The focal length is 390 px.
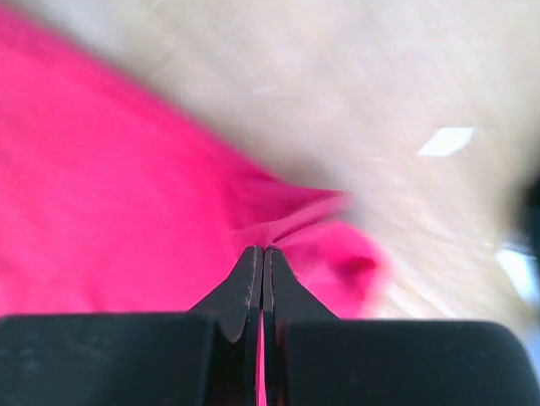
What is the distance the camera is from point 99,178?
213mm

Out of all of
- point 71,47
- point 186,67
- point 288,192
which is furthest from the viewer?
point 288,192

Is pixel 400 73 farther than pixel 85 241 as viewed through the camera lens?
Yes

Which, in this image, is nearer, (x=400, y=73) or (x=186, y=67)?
(x=186, y=67)

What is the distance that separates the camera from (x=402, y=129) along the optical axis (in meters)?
0.271

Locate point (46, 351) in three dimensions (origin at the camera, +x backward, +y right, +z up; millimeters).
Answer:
(-33, -19, -12)

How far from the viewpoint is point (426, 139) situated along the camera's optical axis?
0.921ft

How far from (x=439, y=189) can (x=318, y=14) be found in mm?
165

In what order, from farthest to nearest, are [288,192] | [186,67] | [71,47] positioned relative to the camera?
[288,192], [186,67], [71,47]

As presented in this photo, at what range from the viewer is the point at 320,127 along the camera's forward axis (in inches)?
9.77

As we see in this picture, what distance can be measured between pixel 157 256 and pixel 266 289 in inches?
6.43

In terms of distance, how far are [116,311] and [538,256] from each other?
346 mm

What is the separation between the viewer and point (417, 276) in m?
0.338

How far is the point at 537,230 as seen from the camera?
324mm

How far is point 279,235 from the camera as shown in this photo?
0.781 ft

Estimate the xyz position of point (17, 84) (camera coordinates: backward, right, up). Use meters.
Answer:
(-0.182, -0.118, 0.055)

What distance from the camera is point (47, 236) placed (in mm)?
216

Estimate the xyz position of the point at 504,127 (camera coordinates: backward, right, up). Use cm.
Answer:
(-30.2, 18.2, 5.9)

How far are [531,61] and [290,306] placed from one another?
0.301 m

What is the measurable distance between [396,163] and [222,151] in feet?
0.423

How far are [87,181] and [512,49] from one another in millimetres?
293

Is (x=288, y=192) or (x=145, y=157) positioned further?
(x=288, y=192)

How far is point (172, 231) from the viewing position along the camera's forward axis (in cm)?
24.1
